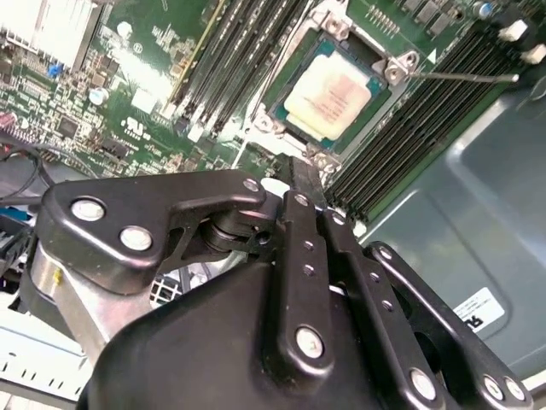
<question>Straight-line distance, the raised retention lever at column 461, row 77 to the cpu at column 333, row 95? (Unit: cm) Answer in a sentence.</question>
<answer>The actual distance between the raised retention lever and the cpu is close to 7.0 centimeters.</answer>
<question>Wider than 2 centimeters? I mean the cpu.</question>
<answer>Yes</answer>
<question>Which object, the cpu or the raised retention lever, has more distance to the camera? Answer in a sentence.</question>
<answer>Between the raised retention lever and the cpu, the one that lies farther from the camera is the cpu.</answer>
